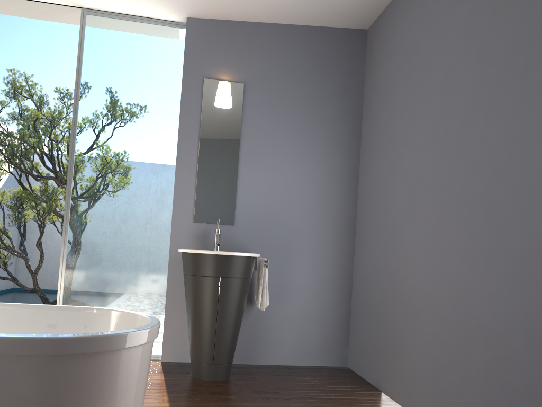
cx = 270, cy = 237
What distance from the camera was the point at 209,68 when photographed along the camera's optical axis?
413 centimetres

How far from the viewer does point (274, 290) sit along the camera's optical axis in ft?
13.7

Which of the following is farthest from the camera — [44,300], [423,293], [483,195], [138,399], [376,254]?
[44,300]

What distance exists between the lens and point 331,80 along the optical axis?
433 centimetres

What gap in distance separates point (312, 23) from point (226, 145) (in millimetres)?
1379

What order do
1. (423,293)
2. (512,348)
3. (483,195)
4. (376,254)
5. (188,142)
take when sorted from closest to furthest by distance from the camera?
(512,348) → (483,195) → (423,293) → (376,254) → (188,142)

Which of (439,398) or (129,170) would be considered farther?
(129,170)

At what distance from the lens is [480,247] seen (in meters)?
2.48

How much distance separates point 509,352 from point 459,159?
3.70 ft

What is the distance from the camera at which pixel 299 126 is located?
427cm

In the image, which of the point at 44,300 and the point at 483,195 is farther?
the point at 44,300

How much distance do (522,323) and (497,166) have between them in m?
0.79

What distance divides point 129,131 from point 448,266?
2.87 metres

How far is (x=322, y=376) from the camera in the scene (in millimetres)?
3870

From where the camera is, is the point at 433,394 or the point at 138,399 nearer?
the point at 138,399

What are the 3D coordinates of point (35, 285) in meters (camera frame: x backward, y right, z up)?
(-6.62, -3.33, -0.68)

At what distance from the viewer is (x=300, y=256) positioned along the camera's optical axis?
4234 millimetres

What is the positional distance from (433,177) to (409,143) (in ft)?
1.57

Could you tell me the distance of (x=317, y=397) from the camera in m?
3.27

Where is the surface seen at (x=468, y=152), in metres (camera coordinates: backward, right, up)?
(-2.65, 1.12, 0.48)

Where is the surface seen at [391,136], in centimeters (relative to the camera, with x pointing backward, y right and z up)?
(-369, 95, 79)

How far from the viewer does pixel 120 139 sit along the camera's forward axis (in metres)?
4.09

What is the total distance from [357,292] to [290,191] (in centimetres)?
109
